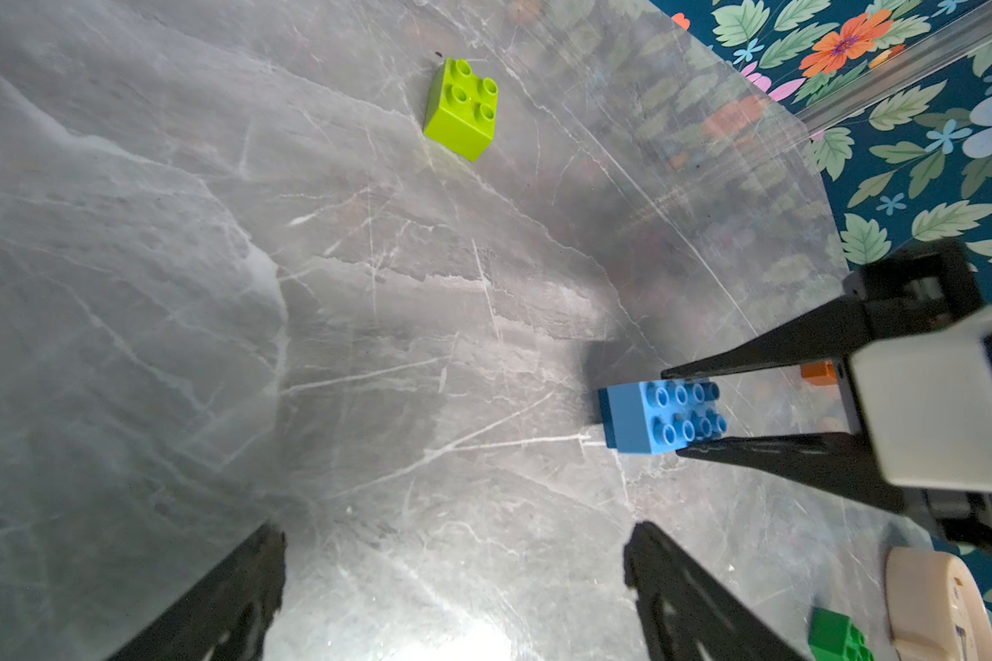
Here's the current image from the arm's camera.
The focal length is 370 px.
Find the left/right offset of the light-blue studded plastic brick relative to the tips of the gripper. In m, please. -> 0.098 meters to the right
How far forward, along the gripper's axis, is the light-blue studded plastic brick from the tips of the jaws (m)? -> about 0.087 meters
